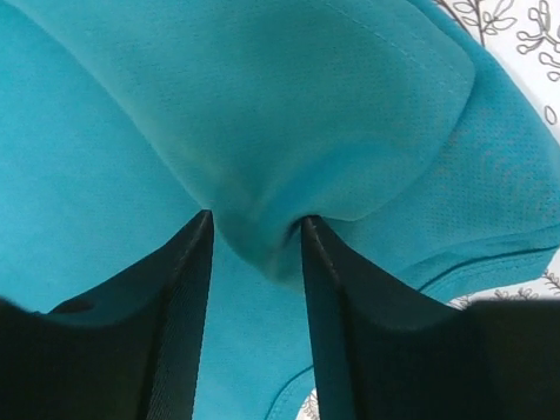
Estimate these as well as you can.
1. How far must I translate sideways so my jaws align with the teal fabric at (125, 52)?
Should be 4.1 cm left.
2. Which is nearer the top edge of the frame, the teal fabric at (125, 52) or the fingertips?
The teal fabric at (125, 52) is closer to the top edge than the fingertips.
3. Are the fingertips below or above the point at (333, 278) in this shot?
In the shot, the fingertips are above the point at (333, 278).
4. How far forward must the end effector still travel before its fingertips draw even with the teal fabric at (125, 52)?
That'd be 3.6 cm.
